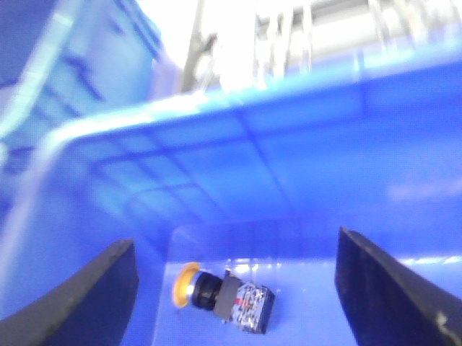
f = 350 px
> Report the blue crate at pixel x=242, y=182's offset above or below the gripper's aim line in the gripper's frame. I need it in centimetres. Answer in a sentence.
The up/down offset of the blue crate at pixel x=242, y=182 from the tool axis, in the end effector's frame, is 4.2 cm down.
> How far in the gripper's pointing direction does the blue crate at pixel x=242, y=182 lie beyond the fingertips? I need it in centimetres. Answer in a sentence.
For the fingertips to be even with the blue crate at pixel x=242, y=182, the arm must advance 16.5 cm.
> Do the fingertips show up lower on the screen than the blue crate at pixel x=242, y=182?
Yes.
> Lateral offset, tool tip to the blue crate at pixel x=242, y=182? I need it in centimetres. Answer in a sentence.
The off-center distance of the blue crate at pixel x=242, y=182 from the gripper centerline is 0.7 cm right.
